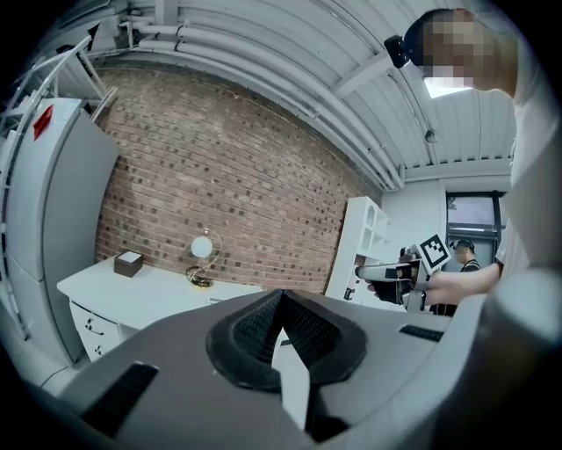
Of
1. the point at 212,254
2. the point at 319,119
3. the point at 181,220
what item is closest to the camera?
the point at 181,220

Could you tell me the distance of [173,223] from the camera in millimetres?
790

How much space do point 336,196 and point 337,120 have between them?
873 mm

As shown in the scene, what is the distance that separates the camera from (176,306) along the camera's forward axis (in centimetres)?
48.9

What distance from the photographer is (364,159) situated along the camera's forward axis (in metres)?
1.604

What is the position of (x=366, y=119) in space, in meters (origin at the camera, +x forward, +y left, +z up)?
(1.110, -0.961, 1.207)

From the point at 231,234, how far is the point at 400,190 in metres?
2.923

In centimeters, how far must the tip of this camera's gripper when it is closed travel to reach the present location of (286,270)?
120.9

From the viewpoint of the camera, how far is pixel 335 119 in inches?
44.85

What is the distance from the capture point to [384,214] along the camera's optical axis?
1.618 metres

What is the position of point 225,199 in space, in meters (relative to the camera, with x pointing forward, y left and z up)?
(0.962, 0.435, 0.195)

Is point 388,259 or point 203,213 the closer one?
point 203,213

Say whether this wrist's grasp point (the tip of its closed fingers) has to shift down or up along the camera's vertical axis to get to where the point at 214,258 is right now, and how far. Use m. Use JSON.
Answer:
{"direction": "down", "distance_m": 0.206}

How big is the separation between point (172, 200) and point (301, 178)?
3.748ft

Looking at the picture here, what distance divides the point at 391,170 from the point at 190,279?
2690mm

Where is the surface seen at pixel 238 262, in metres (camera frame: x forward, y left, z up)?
(1.033, 0.356, -0.304)

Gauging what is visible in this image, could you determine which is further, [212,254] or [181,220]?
[212,254]

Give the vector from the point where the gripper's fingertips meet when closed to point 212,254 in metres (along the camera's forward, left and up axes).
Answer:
(0.825, 0.535, -0.170)

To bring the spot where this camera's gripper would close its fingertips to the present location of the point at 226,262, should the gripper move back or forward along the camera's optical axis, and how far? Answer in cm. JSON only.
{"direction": "forward", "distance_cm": 87.5}

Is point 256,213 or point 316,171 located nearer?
point 256,213

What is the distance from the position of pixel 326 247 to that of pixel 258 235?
0.839m

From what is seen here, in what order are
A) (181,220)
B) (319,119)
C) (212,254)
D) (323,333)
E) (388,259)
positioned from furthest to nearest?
(388,259)
(319,119)
(212,254)
(181,220)
(323,333)

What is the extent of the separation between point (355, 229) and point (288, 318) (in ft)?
5.063

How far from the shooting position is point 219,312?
0.222 feet

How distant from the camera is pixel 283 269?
48.69 inches

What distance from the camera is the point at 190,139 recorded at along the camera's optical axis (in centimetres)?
79.4

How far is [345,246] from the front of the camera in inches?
56.81
